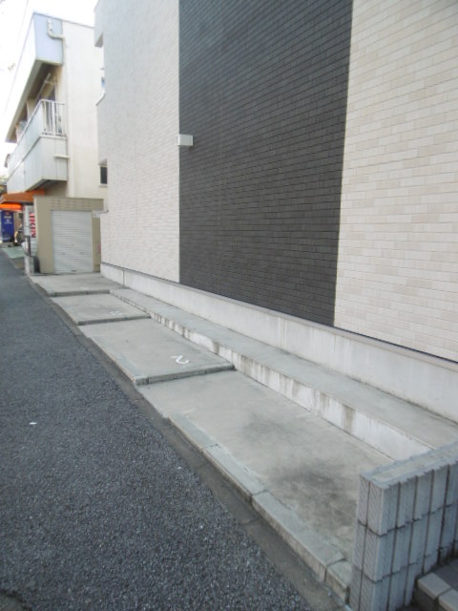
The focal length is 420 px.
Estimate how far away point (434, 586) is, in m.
1.738
